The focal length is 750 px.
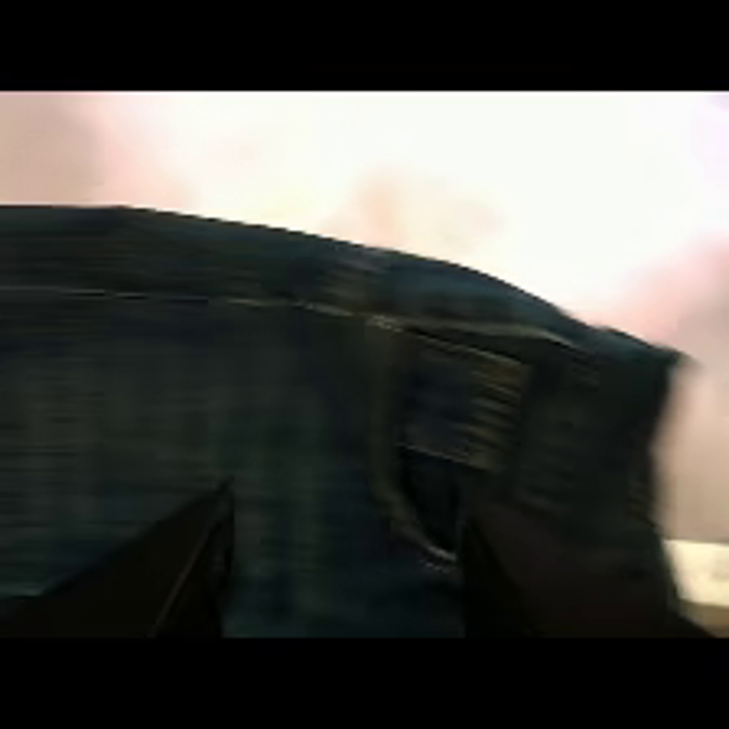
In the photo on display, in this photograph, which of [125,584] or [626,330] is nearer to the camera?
[125,584]

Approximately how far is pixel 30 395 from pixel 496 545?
213 mm

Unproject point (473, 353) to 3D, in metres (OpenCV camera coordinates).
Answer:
(0.061, -0.020, 0.290)

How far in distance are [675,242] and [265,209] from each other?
170mm

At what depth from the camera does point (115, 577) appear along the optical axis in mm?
117

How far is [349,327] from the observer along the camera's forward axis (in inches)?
11.72

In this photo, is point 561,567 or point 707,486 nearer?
point 561,567

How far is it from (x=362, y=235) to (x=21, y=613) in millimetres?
248

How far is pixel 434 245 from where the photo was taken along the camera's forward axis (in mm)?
316

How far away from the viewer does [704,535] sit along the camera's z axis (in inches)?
11.94

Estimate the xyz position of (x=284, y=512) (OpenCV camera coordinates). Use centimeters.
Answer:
(-1.2, 4.1, 28.7)

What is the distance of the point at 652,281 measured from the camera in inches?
11.60

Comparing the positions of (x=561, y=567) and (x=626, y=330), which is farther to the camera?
(x=626, y=330)

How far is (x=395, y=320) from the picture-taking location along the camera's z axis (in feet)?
0.976

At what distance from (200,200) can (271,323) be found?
0.084 metres

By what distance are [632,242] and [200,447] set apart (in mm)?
188

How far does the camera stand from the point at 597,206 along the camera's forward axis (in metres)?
0.297

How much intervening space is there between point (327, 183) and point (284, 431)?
4.46 inches

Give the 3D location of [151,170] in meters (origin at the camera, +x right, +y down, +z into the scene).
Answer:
(-0.076, -0.108, 0.344)

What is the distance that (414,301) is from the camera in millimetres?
297

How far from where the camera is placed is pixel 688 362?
0.967ft
